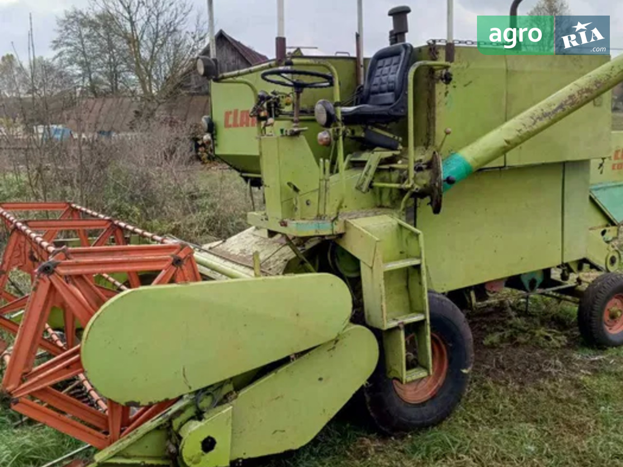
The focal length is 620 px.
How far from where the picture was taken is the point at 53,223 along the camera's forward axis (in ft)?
11.8

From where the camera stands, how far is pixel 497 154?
3.53 meters

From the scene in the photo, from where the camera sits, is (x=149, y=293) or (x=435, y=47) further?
(x=435, y=47)

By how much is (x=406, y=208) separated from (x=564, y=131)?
1288 millimetres

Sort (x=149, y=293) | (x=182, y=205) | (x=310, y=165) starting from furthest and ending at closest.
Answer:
(x=182, y=205) → (x=310, y=165) → (x=149, y=293)

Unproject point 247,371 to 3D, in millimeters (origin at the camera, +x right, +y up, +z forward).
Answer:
(-280, -608, 2729)

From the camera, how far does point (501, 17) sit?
427 cm

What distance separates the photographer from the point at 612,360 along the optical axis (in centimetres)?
443

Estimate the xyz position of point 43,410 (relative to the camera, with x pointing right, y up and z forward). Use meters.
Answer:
(-1.04, -0.69, 2.41)

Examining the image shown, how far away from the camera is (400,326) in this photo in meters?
3.19

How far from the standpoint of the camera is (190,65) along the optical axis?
44.8 ft

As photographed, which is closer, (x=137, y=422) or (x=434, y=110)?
(x=137, y=422)

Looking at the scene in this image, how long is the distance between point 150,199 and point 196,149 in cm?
157

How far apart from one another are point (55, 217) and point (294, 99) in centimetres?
440

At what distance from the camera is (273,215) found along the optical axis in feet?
11.4

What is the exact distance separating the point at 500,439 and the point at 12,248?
285 centimetres

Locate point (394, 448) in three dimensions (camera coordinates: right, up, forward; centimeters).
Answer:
(44, -115, 330)

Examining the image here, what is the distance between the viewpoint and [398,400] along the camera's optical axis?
11.1 ft

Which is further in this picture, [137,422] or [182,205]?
[182,205]

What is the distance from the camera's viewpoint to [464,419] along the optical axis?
141 inches

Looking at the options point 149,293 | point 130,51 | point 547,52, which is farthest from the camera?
point 130,51

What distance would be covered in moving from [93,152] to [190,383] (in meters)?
5.30

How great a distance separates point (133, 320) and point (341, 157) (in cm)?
151
